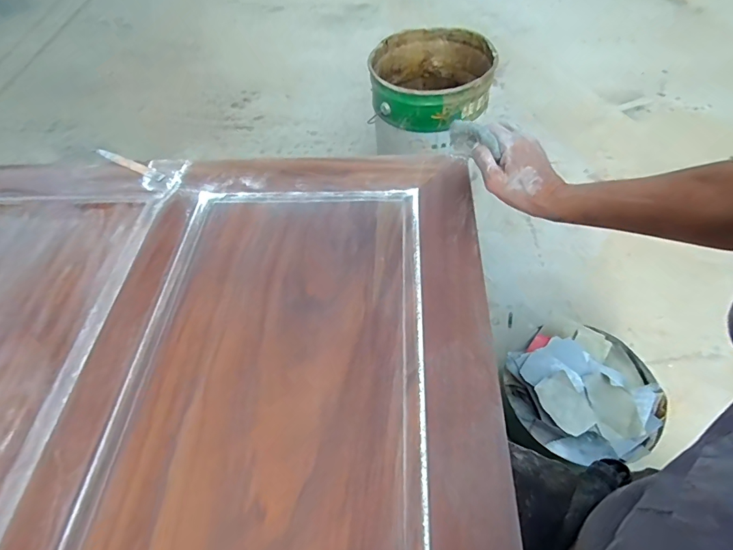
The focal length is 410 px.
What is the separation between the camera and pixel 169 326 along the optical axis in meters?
0.497

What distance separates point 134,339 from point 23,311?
16.3cm

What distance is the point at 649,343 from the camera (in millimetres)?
869

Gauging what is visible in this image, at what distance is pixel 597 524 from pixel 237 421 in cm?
35.5

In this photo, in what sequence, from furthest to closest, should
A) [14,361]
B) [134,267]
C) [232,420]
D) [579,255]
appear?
[579,255] > [134,267] > [14,361] > [232,420]

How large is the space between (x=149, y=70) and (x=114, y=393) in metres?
1.717

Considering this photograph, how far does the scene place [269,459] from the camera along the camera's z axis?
1.302 ft

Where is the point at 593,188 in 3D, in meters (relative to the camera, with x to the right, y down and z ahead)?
(0.236, -0.090, 0.428)

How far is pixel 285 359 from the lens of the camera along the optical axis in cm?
45.4

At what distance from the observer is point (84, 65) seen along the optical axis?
169.7cm

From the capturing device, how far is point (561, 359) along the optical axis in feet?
2.480

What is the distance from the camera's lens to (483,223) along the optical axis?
41.89 inches

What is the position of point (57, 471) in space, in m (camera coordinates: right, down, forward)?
(-0.314, 0.199, 0.406)

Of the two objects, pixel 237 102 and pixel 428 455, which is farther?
pixel 237 102

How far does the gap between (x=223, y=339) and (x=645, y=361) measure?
2.762 ft

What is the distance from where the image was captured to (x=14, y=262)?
563 millimetres

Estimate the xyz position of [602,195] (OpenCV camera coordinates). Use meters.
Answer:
(0.238, -0.080, 0.418)

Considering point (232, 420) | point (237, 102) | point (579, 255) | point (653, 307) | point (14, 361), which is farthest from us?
point (237, 102)

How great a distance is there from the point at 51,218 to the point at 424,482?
2.107 ft

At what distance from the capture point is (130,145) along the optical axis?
1.407 m

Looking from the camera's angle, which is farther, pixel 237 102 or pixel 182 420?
pixel 237 102

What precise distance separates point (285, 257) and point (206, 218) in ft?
0.518

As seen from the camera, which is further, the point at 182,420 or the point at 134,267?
the point at 134,267
